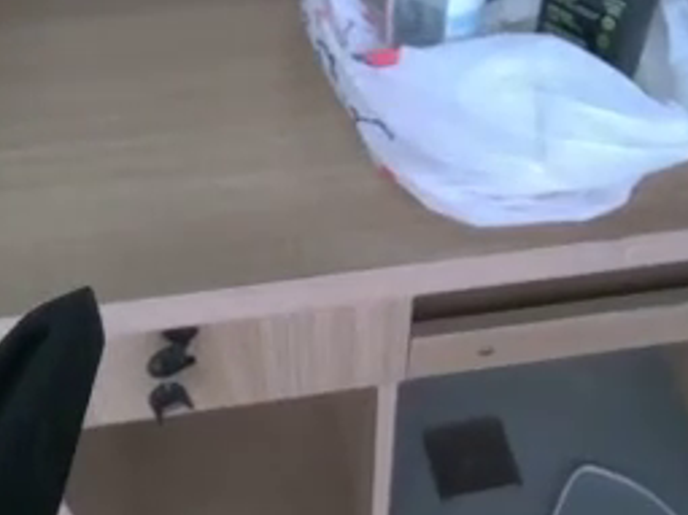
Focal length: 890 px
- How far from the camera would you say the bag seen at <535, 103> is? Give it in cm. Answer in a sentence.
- The depth is 46.4 cm.
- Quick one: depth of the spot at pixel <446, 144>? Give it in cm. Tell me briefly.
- 47.3 cm from the camera.
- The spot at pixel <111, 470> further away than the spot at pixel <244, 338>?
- Yes
